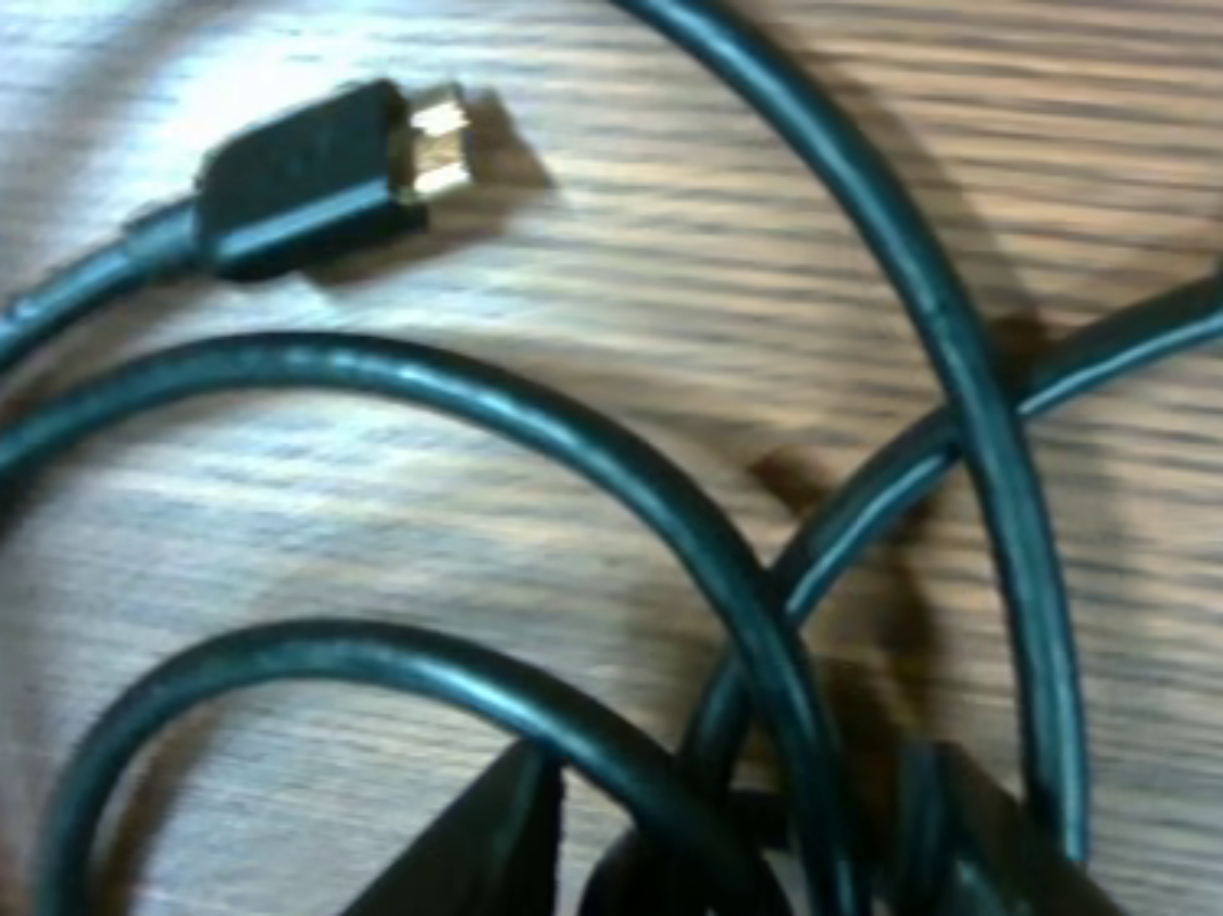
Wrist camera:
The plug seen at (321, 187) sits 9.5 cm from the camera.
The length of the plug seen at (321, 187) is about 2.6 cm.
The estimated width of the plug seen at (321, 187) is 1.4 cm.
